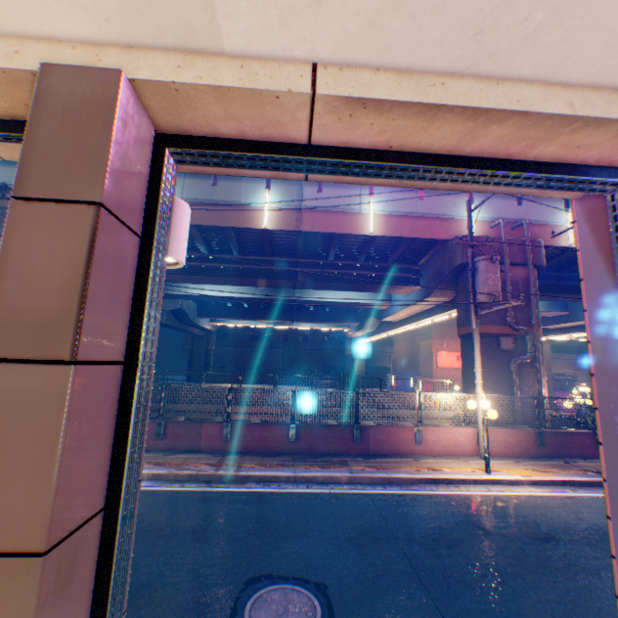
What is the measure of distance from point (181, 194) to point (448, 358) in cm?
2741

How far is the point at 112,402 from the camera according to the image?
1.27 metres

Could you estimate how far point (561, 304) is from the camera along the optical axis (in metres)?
24.4

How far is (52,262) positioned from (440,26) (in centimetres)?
165

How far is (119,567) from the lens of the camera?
49.5 inches

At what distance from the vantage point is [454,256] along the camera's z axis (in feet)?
47.9

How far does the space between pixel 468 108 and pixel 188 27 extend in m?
1.18

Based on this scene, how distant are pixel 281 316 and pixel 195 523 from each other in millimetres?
28005

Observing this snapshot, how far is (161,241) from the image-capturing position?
4.98 feet

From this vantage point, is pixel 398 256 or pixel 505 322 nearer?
pixel 505 322

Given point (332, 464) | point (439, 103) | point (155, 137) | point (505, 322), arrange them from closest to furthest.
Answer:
point (439, 103) → point (155, 137) → point (332, 464) → point (505, 322)

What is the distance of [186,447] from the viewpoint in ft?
35.7

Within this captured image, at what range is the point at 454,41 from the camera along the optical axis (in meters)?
1.22

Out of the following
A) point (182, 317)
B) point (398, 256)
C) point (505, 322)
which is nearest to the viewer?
point (505, 322)

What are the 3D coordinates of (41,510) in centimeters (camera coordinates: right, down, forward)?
(-82, 62, 96)

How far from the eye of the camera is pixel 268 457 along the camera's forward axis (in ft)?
34.6

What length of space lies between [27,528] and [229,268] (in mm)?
17538

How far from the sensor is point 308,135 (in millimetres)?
1541

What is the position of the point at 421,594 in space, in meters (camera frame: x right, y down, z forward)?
(1.70, 4.30, 4.70)

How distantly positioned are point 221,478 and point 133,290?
9.07 metres

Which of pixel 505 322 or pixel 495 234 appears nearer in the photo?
pixel 505 322

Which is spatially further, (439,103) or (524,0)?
(439,103)

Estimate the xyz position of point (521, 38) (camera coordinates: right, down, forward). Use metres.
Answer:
(0.81, -1.03, 1.20)
